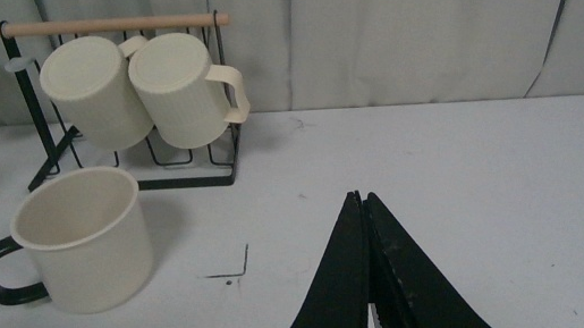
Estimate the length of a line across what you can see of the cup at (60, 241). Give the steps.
Physical size ≈ 10.9 cm
Edge pixels: (47, 183), (76, 312)
Apparent size = sqrt((76 - 47)^2 + (312 - 183)^2) = 132 px
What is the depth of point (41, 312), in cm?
37.7
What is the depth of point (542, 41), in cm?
59.1
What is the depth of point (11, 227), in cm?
34.2
